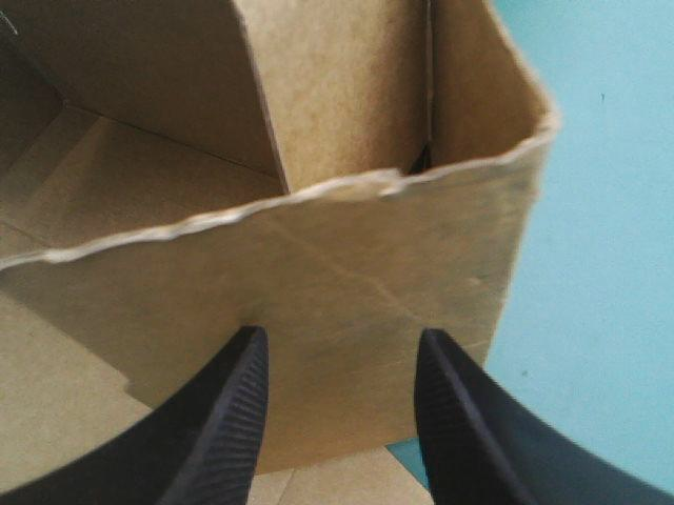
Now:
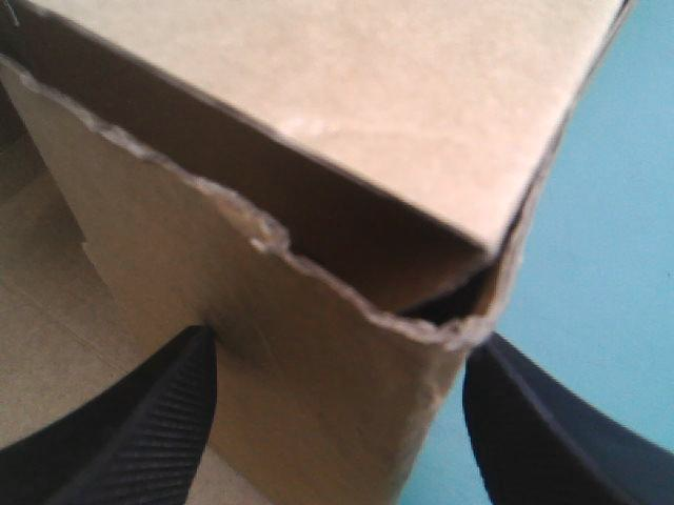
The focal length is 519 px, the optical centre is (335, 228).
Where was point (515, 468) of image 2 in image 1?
on the gripper
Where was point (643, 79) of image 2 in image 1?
out of view
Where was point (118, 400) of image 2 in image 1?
on the gripper
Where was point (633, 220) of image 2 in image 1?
[566, 56]
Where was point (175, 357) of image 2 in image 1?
on the gripper
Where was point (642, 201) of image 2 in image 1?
[572, 39]
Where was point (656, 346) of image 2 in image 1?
[602, 152]
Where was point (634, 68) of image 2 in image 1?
out of view
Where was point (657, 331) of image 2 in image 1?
[601, 140]
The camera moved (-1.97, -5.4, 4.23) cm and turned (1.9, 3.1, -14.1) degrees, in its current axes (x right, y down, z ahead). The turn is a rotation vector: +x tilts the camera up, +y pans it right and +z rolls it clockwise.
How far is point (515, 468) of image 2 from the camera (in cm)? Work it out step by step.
Same point in image 1: it moves with the camera, so can't triangulate
Depth by eye ≈ 9.3 cm
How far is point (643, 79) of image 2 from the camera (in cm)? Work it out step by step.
Same point in image 1: out of view, so can't triangulate
Depth by eye ≈ 33.4 cm
